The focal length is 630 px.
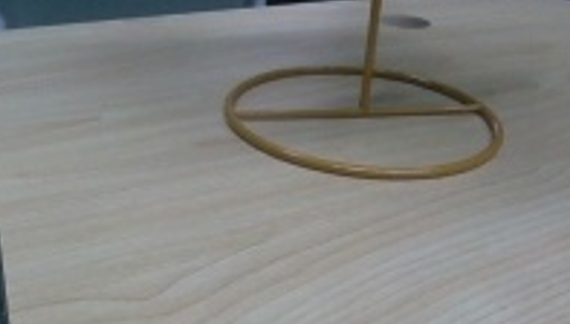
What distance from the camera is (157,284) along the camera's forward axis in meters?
0.22

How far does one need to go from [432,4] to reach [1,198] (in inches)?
20.23

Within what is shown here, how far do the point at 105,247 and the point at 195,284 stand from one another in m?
0.04

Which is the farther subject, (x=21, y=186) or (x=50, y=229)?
(x=21, y=186)

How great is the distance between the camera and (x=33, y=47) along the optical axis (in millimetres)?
459

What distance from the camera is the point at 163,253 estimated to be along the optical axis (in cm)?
24.0

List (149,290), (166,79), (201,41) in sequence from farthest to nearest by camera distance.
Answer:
1. (201,41)
2. (166,79)
3. (149,290)

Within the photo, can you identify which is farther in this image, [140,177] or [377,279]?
[140,177]

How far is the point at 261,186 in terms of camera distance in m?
0.29

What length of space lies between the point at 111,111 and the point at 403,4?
38.9cm

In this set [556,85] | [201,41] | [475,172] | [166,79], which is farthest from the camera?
[201,41]

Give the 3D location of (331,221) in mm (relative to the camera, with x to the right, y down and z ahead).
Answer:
(20, 26, 272)

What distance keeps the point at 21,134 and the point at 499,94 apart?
0.30 metres

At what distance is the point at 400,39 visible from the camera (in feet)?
1.78

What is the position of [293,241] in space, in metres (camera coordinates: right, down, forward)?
(0.003, 0.033, 0.256)

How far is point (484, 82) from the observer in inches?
17.90

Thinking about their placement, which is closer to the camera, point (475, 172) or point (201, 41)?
point (475, 172)

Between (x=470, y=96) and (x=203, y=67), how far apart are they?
177 mm

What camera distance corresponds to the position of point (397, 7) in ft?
2.10

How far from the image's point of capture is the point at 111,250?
0.788ft

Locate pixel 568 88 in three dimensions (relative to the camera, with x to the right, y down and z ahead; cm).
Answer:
(19.7, -5.0, 45.8)

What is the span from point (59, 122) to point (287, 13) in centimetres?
30.6

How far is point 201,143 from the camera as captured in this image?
33.3 cm
